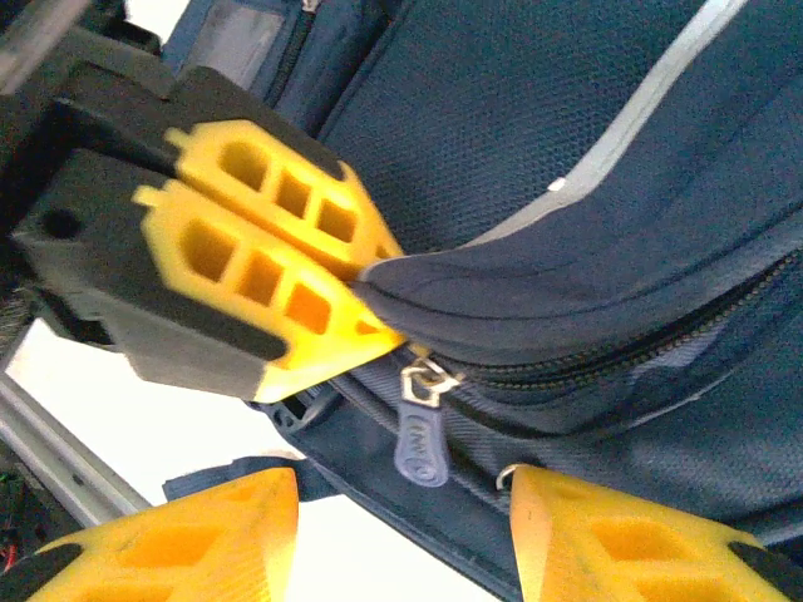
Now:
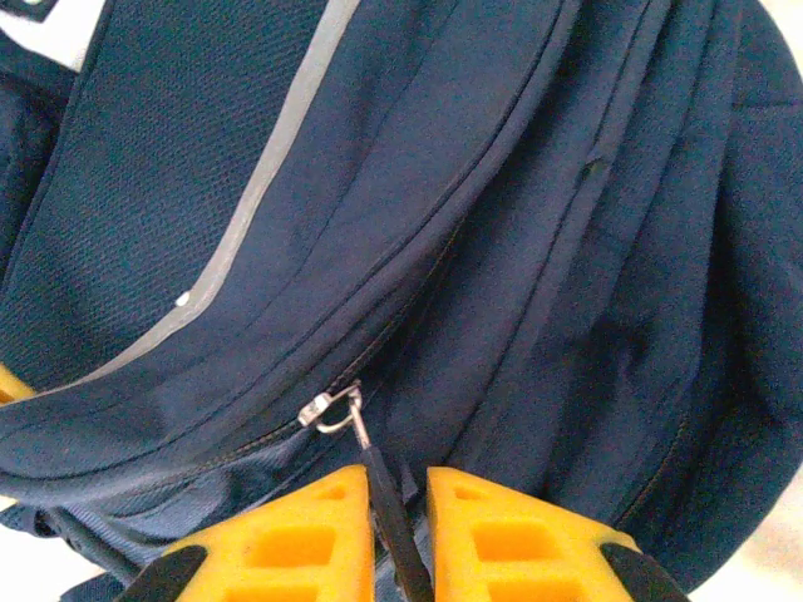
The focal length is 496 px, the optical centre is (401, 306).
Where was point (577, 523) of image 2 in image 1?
on the gripper
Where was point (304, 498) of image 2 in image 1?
on the gripper
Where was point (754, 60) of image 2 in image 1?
out of view
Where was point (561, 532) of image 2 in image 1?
on the gripper
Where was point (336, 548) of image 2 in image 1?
on the gripper
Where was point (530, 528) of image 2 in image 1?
on the gripper
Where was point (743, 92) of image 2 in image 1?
out of view
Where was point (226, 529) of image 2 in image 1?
on the gripper
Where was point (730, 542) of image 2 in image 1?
out of view
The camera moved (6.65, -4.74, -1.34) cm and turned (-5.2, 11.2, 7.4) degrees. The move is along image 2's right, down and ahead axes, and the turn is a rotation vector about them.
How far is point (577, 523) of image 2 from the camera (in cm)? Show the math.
In image 1: it moves with the camera, so can't triangulate
Depth by eye ≈ 6.9 cm
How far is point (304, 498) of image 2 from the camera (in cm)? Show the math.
In image 1: it moves with the camera, so can't triangulate
Depth by eye ≈ 7.6 cm
